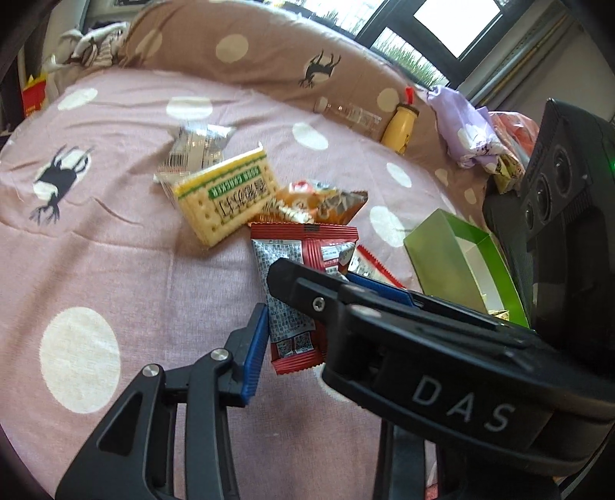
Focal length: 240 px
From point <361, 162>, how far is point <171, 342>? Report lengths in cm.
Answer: approximately 38.0 centimeters
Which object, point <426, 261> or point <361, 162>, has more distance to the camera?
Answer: point <361, 162>
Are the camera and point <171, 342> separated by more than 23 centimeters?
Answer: no
